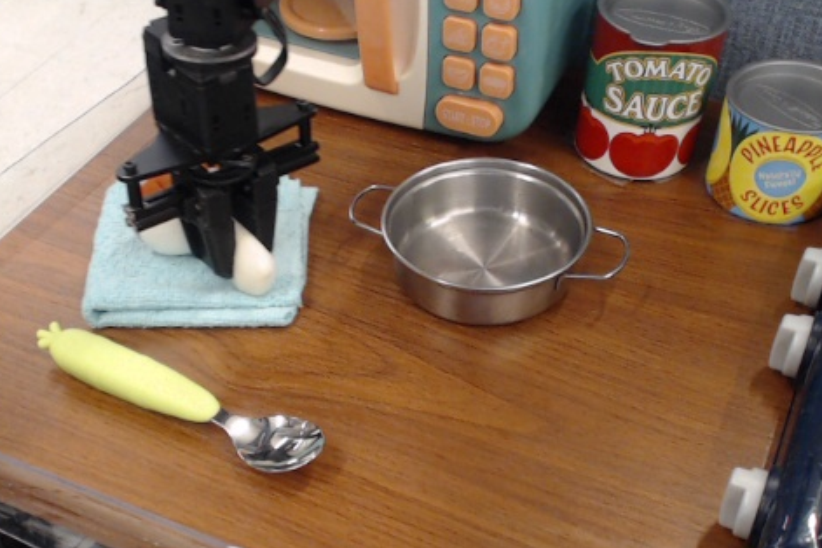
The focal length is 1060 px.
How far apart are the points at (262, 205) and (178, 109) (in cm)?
5.8
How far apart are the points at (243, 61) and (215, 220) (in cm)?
7.4
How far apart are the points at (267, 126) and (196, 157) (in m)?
0.04
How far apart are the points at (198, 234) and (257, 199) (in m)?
0.04
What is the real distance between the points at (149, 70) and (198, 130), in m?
0.04
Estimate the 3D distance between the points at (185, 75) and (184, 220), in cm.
7.4
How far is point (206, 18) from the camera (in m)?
0.43
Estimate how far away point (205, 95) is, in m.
0.44
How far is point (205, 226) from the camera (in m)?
0.48
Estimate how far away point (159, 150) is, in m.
0.46
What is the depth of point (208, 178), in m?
0.47
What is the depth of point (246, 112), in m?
0.46
